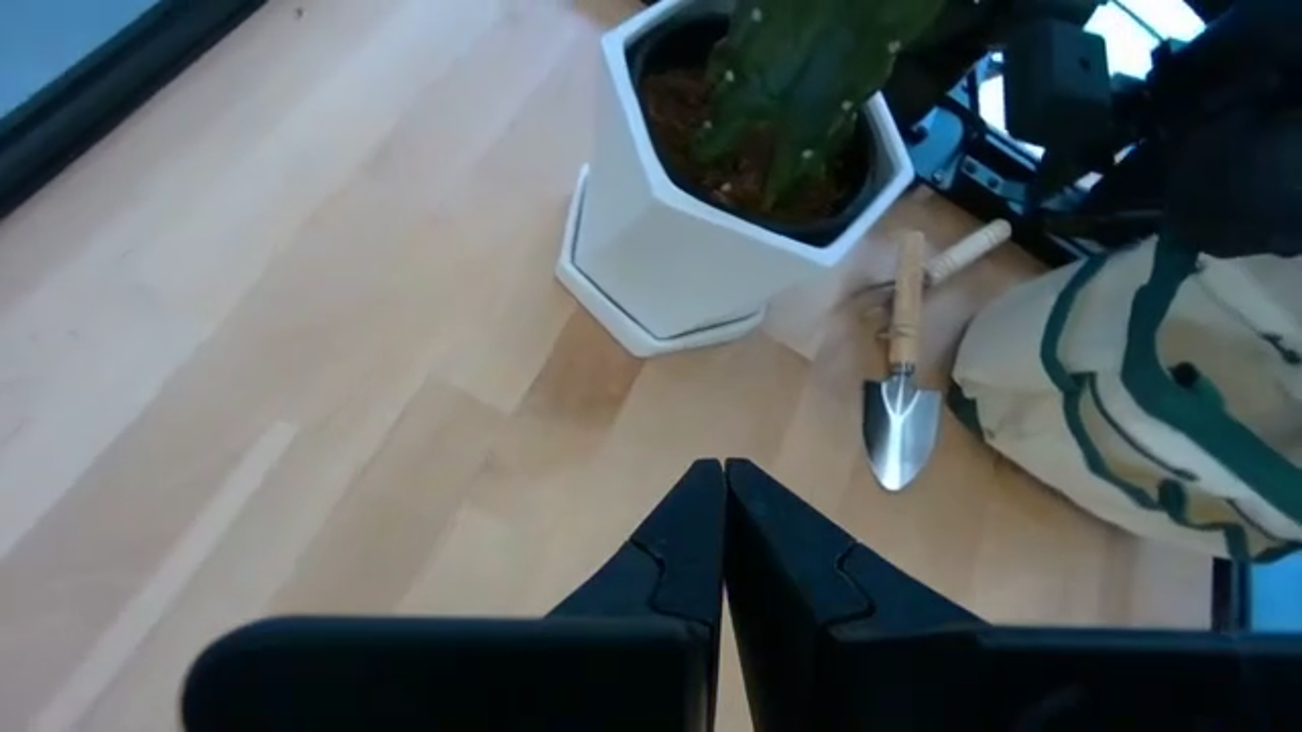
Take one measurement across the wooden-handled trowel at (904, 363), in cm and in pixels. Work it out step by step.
Physical size ~ 17.0 cm
Edges: (898, 489), (911, 233)
Size in the image = sqrt((911 - 898)**2 + (489 - 233)**2) = 256 px
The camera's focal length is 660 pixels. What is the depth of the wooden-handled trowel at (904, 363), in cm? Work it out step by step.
Distance from the camera = focal length * physical size / size in the image = 660 * 17.0 / 256 = 43.8 cm
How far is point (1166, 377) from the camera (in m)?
0.30
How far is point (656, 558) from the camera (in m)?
0.07
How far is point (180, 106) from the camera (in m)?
0.34
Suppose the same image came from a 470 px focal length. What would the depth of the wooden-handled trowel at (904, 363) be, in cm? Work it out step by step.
Distance from the camera = focal length * physical size / size in the image = 470 * 17.0 / 256 = 31.2 cm
